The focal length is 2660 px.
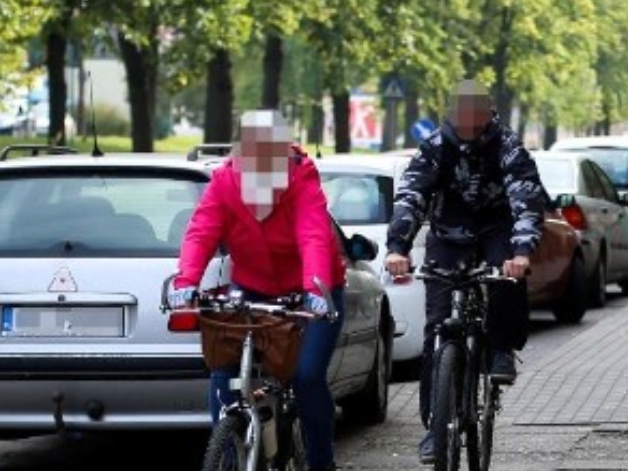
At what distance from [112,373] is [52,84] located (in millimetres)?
41894

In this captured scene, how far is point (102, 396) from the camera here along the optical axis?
11.3 meters

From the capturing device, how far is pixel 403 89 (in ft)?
203

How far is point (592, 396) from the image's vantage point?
50.1 feet

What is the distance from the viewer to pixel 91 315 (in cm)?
1142

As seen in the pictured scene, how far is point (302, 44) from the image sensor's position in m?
65.3

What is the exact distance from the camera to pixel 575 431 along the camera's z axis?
13.5 meters

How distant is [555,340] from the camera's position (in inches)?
816

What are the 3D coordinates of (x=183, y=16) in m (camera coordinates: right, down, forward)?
(-2.48, -4.18, 50.61)

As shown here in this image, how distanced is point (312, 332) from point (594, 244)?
50.5ft

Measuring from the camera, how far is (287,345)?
8.51 metres

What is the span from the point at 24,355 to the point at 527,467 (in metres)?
2.33

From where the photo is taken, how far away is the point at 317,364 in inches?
348

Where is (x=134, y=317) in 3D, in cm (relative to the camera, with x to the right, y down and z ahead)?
(-77, 35, 1136)

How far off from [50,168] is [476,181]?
2.04m

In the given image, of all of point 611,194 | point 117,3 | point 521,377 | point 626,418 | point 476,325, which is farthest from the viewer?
point 117,3

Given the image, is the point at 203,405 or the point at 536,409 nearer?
the point at 203,405

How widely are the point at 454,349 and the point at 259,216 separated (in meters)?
2.14

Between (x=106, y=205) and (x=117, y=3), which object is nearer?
(x=106, y=205)

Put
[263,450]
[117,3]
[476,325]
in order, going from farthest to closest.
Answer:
[117,3] → [476,325] → [263,450]

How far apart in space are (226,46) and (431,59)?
1307cm

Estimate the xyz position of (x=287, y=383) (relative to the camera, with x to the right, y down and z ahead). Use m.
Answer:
(-0.09, 0.48, 8.63)
